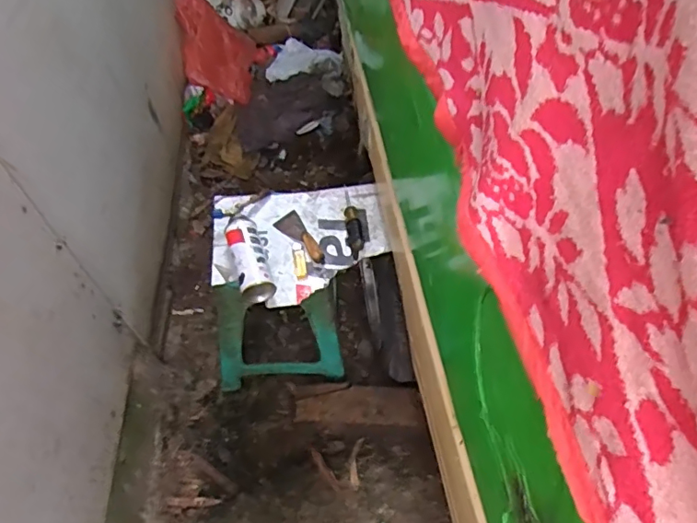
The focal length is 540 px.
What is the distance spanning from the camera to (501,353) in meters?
0.533

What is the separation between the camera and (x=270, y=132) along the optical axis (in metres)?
1.736

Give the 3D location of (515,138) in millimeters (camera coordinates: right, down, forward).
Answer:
(127, -94, 416)

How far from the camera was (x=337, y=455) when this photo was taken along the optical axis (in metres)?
1.340

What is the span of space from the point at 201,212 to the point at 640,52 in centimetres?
156.1

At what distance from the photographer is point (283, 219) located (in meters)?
1.135

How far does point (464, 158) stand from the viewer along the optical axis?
52.1 centimetres

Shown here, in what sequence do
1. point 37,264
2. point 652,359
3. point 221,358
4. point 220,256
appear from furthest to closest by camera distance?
point 221,358
point 220,256
point 37,264
point 652,359

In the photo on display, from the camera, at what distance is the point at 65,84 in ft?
3.535

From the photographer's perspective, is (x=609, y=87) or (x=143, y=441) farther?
(x=143, y=441)

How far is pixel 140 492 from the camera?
118.5cm

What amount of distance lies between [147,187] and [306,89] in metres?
0.688

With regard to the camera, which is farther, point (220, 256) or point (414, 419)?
point (414, 419)

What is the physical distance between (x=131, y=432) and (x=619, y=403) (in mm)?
1139

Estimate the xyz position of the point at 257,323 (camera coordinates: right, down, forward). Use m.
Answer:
(-0.252, 0.172, 1.471)

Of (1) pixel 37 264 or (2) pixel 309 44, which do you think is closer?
(1) pixel 37 264

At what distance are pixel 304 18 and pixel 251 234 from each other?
3.763 feet

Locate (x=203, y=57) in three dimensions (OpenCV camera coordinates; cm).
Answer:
(-43.0, -60.4, 160.5)

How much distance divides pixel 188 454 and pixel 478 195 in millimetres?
1141

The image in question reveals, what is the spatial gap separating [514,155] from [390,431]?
3.358 feet

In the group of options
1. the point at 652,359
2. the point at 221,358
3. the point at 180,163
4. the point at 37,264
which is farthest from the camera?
the point at 180,163

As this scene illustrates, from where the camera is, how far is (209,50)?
1.629 metres

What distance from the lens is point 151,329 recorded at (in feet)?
4.373
